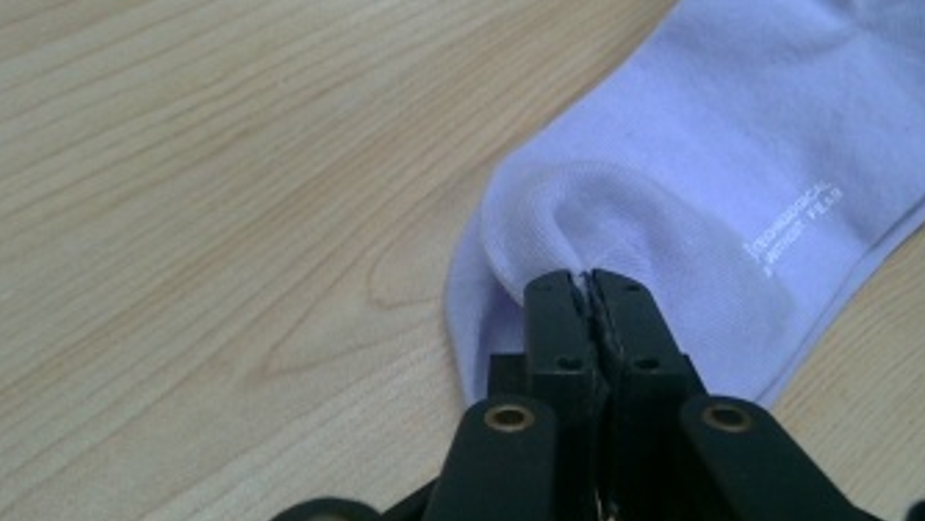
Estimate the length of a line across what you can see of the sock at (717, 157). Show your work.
Physical span ≈ 8.7 cm
Opposite edges: (625, 63), (851, 292)
Span in pixels = sqrt((851 - 625)^2 + (292 - 63)^2) = 322 px
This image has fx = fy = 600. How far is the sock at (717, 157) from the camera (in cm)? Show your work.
Depth = focal length * physical span / span in pixels = 600 * 8.7 / 322 = 16.2 cm
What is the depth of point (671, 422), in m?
0.074
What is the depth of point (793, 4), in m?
0.172
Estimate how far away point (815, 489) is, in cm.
5.8
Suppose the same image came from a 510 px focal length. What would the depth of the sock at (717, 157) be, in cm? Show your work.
Depth = focal length * physical span / span in pixels = 510 * 8.7 / 322 = 13.8 cm
